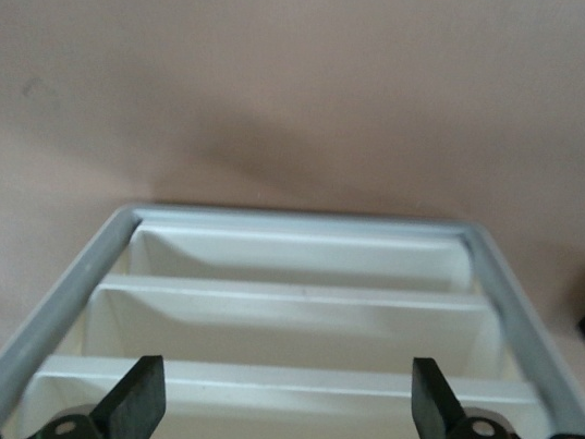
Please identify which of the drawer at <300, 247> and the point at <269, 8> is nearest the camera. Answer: The point at <269, 8> is closer to the camera.
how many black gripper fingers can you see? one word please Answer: two
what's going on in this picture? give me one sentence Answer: a robot gripper is in front of a white storage unit with a grey frame and drawer-like tiers, and the view is a bit blurry.
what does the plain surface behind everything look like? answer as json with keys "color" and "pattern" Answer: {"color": "beige", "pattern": "plain"}
